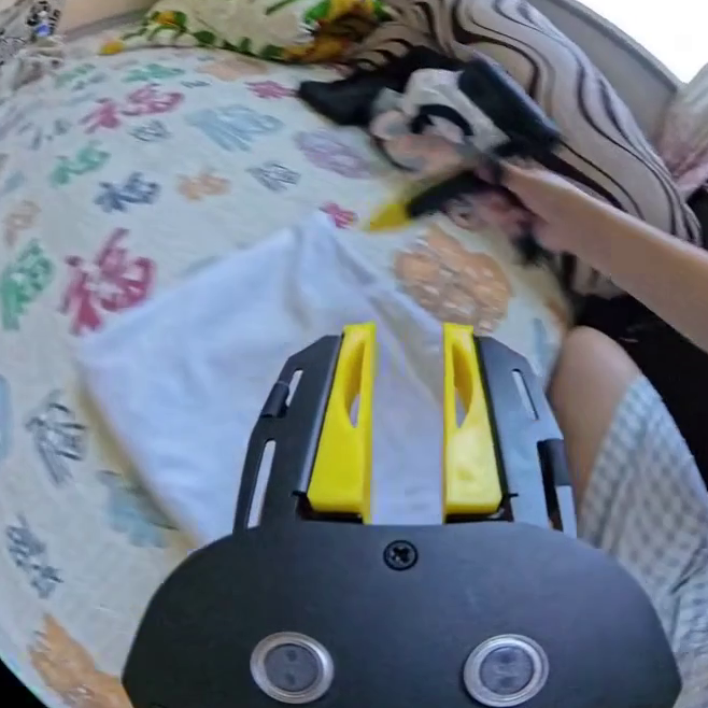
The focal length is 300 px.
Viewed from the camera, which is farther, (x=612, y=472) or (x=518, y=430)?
(x=612, y=472)

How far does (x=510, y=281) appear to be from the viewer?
34.2cm

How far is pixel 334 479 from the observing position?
7.0 centimetres

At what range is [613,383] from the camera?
25.0cm

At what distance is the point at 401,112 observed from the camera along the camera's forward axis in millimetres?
365

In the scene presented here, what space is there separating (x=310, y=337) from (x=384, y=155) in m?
0.33

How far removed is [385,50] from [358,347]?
80.2 centimetres

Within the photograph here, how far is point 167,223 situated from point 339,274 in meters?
0.18

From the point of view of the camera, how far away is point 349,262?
0.29m

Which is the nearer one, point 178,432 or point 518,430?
point 518,430

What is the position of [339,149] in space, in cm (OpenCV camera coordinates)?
(-3.1, -28.6, 36.6)

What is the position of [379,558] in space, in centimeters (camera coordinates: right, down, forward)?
(0.3, 3.8, 4.9)

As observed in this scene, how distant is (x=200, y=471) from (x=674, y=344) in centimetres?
57.5

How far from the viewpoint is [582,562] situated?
0.129 ft

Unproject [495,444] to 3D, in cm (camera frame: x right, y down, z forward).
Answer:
(3.5, 2.4, 7.0)

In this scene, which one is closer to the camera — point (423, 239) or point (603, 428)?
point (603, 428)

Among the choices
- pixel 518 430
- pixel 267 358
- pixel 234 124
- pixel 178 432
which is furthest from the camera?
pixel 234 124

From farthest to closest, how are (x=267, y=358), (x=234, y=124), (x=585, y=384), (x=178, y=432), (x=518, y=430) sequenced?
(x=234, y=124) → (x=585, y=384) → (x=267, y=358) → (x=178, y=432) → (x=518, y=430)

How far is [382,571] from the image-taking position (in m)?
0.05

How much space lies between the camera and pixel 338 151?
0.36 metres

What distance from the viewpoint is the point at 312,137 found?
363 mm

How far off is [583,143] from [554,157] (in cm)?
4.8

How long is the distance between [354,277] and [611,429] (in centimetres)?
30.7
